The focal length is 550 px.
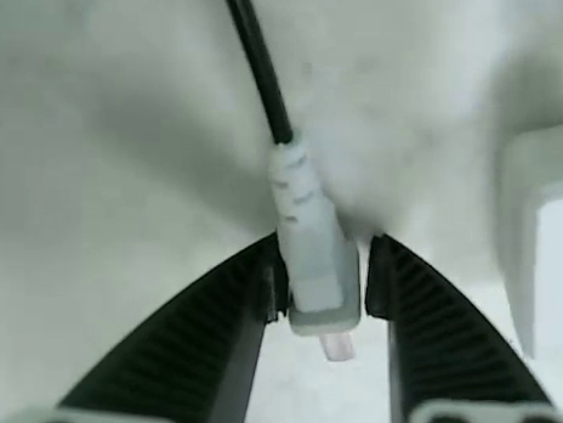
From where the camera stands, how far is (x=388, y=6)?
0.296 feet

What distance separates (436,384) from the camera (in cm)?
8.7

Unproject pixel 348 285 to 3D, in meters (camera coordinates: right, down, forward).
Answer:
(0.016, 0.017, 0.127)

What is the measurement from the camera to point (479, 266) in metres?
0.135

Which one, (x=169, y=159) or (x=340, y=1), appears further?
(x=169, y=159)

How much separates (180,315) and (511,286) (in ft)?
0.238

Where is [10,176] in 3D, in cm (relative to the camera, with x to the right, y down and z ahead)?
(-6.0, -0.8, 12.7)

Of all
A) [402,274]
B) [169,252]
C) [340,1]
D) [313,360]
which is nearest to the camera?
[340,1]

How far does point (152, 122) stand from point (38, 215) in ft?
0.143

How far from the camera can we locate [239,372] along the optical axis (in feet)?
0.346

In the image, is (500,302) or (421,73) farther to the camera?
(500,302)

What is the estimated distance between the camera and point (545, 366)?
0.164m

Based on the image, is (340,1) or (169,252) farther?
(169,252)

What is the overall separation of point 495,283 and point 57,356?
0.133m

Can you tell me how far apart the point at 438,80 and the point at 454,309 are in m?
0.043

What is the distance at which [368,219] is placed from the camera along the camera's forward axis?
0.423ft

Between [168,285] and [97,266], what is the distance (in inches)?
0.72

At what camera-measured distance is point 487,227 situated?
0.413ft

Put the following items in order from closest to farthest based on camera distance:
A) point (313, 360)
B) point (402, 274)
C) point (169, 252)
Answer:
point (402, 274) < point (169, 252) < point (313, 360)

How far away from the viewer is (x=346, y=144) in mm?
114

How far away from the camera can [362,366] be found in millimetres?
170

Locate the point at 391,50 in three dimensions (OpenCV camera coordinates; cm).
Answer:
(2.0, -2.9, 9.6)

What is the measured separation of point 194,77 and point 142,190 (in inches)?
1.29
